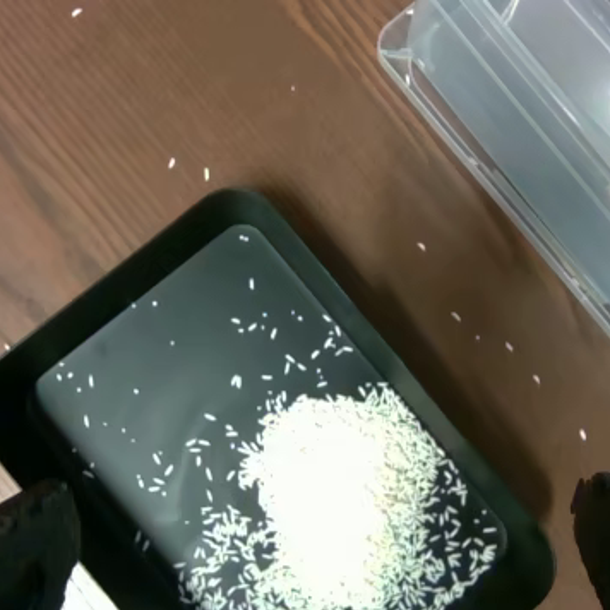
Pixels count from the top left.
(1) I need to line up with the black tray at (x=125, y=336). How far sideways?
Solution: Around 4.5 inches to the left.
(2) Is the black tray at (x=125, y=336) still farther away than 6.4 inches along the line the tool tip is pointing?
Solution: yes
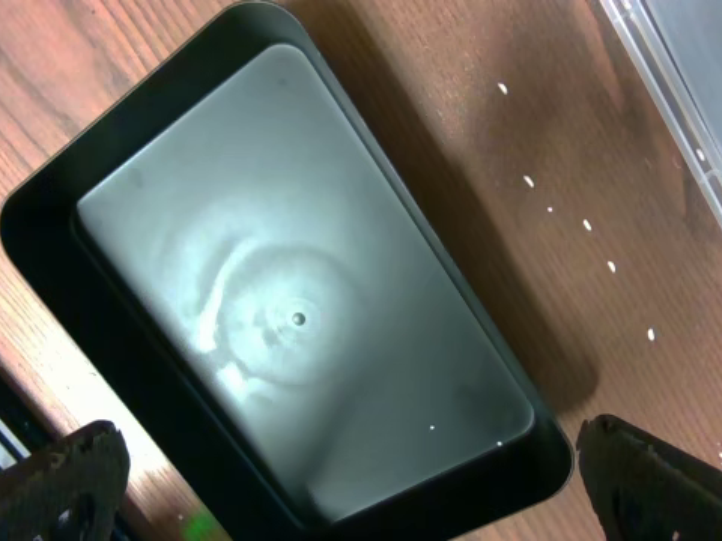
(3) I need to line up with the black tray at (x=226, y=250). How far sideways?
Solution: Around 2.6 inches to the left.
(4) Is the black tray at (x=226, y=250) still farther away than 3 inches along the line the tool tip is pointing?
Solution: yes
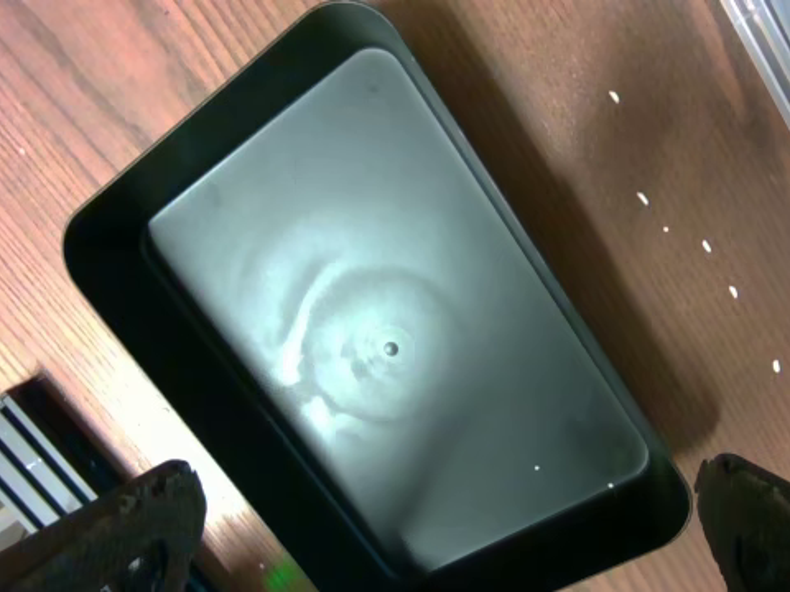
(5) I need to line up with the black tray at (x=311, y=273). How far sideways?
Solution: Around 2.6 inches to the left.
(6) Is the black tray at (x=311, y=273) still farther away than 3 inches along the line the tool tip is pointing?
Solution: yes
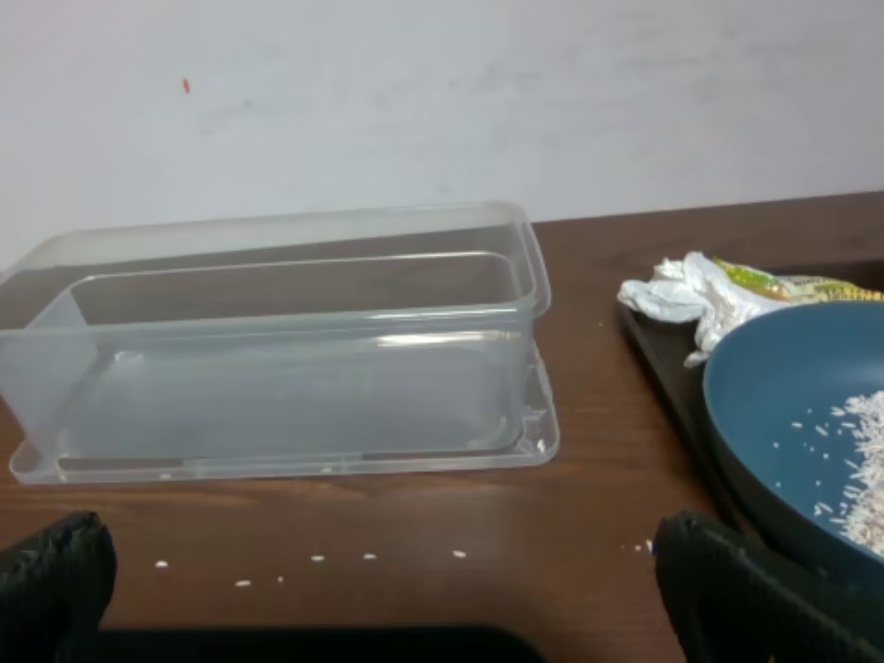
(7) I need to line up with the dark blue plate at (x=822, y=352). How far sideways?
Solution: Around 9.8 inches to the right.
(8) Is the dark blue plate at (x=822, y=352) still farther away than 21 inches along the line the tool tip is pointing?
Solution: no
